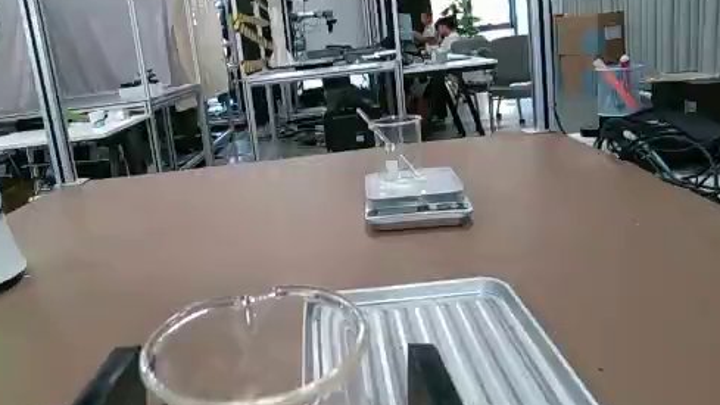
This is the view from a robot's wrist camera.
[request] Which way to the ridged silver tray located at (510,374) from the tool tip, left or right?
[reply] right
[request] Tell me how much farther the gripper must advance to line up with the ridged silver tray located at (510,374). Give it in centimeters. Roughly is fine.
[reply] about 25 centimeters
